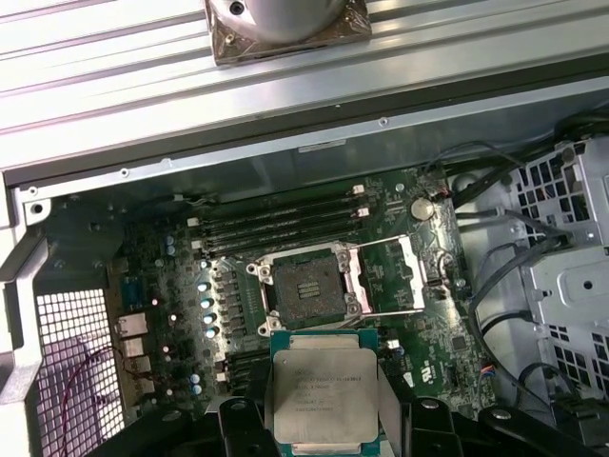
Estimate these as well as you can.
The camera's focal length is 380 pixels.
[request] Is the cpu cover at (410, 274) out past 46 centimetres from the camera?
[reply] No.
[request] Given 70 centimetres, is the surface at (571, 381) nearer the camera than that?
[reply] Yes.
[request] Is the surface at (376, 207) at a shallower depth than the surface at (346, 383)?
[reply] No.
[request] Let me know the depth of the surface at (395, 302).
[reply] 33.5 centimetres.
